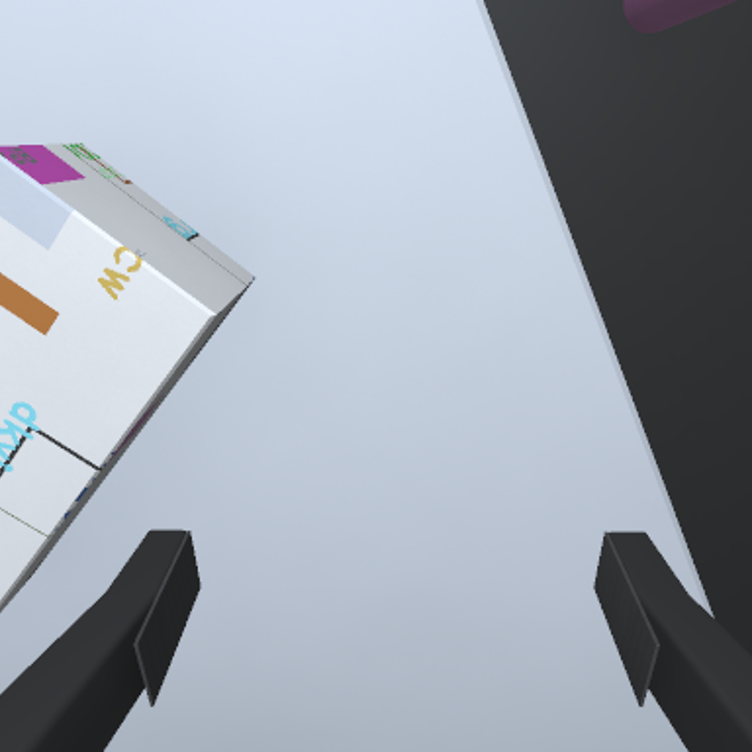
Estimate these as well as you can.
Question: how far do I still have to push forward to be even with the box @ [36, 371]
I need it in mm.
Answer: Approx. 10 millimetres

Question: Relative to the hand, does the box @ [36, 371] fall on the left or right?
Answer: Left

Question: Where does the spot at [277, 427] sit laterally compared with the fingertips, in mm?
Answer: Left 37 millimetres

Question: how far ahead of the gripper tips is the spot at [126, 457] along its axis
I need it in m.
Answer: Approx. 0.045 metres

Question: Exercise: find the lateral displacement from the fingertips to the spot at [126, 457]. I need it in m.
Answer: Left 0.086 metres

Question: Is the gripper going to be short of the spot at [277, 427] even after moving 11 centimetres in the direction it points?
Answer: No

